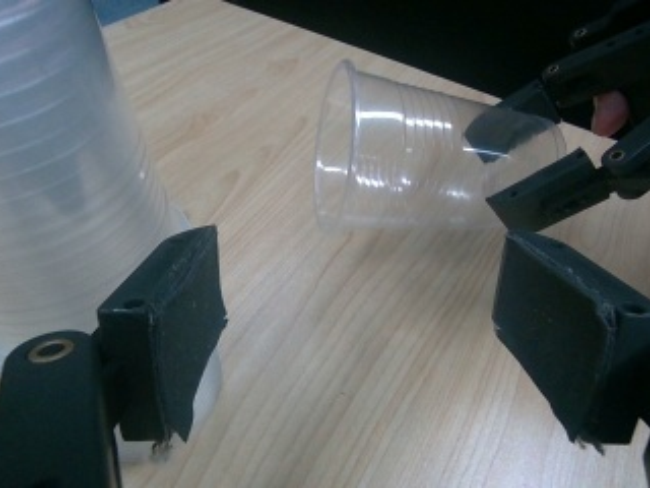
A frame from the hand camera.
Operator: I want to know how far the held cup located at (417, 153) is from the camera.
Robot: 17.3 centimeters
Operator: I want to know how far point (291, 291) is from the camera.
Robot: 24.4 centimeters
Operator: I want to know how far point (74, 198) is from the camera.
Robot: 9.4 centimeters
